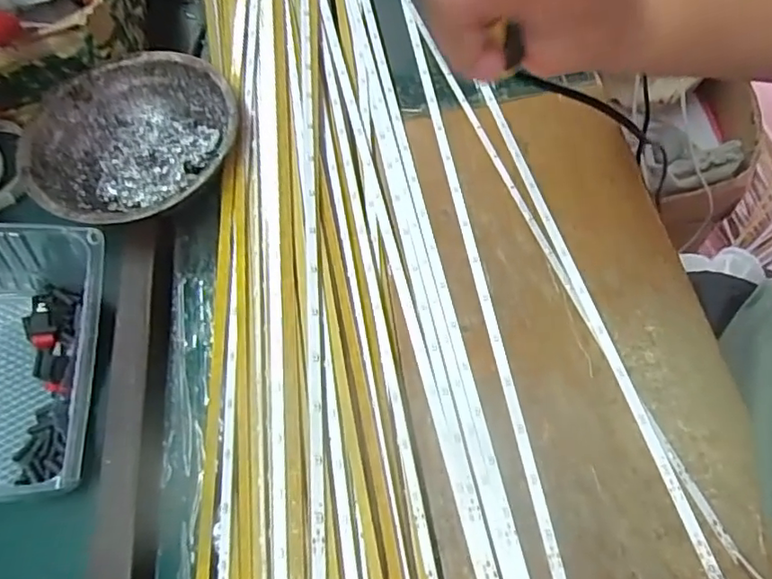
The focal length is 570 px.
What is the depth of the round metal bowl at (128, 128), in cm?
35.7
